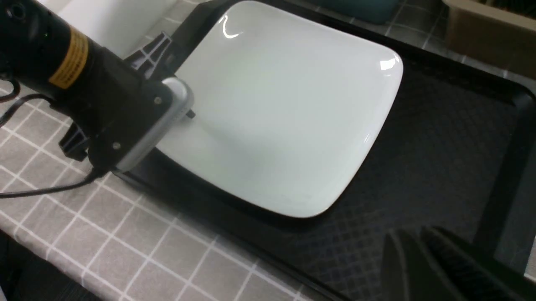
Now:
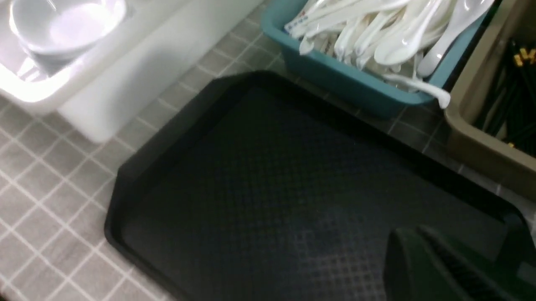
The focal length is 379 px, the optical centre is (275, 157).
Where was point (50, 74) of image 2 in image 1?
hidden
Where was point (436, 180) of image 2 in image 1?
[440, 75]
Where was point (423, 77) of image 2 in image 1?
out of view
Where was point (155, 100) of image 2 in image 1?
[142, 38]
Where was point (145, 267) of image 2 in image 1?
[153, 192]
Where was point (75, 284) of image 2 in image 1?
[85, 218]
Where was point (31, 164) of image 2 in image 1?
[29, 114]
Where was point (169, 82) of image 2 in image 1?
[154, 18]
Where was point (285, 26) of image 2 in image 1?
out of view
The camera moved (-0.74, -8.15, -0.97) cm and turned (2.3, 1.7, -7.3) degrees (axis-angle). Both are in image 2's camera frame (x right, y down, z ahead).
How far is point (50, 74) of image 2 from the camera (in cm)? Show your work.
Same point in image 1: hidden, so can't triangulate
Estimated depth ~ 44.0 cm
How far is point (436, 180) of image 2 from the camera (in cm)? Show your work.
Same point in image 1: (440, 75)
Lens distortion: small
Corrected for the turn = (440, 75) rotated by (-2.3, -1.7, 7.3) degrees = (434, 112)
Shift in y = 112 - 180 = -68 px
Pixels from centre = 112 - 157 = -45 px
Depth = (focal length * move down - pixels from centre * move ahead) / shift = (379 * (-8.15) - (-45) * (-0.97)) / (-68) = (-3088.85 - 43.65) / (-68) = -3132.5 / (-68) = 46.1 cm
